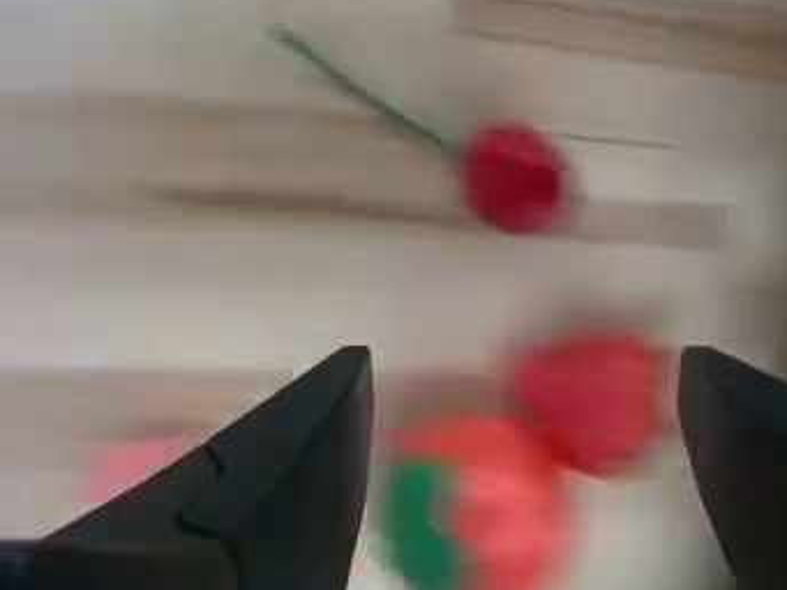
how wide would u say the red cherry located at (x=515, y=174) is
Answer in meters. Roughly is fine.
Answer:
0.02 meters
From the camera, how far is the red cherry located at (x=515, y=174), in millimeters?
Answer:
154 millimeters
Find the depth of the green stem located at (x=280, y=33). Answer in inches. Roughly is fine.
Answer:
6 inches
